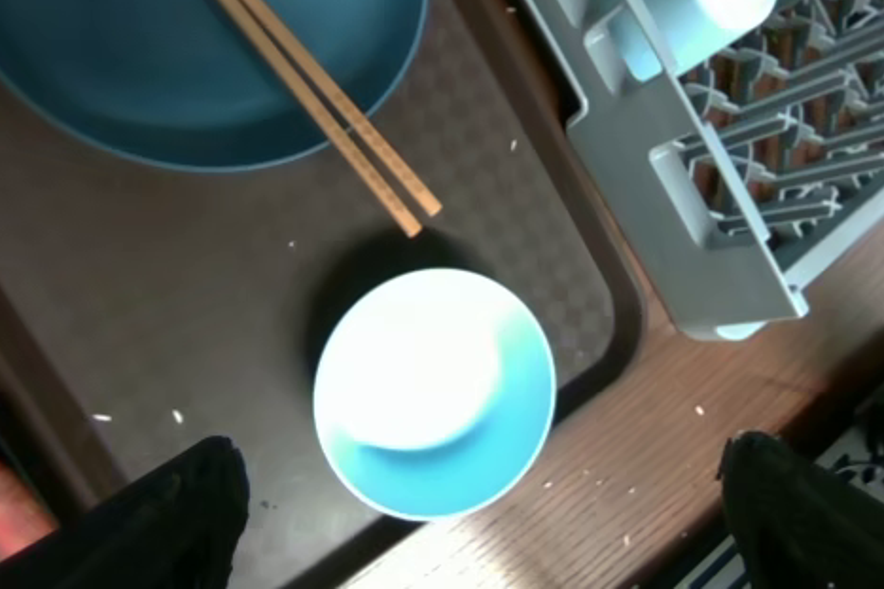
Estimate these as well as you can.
(1) For the hand to aim right at the dark blue dish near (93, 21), up or down according to its camera?
Solution: up
(2) For the hand to aim right at the light blue bowl near (430, 483), up or down according to its camera?
Solution: down
(3) Side offset from my fingertips to the brown serving tray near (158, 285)?
Solution: 159 mm left
(4) How far left or right of the fingertips is the light blue cup near (430, 444)?
Solution: 26 mm left
(5) If you want to line up with the light blue bowl near (430, 483), is it a left or a right move?
Solution: left
(6) Estimate the left/right move needed to align the gripper with the dark blue dish.
Solution: 188 mm left
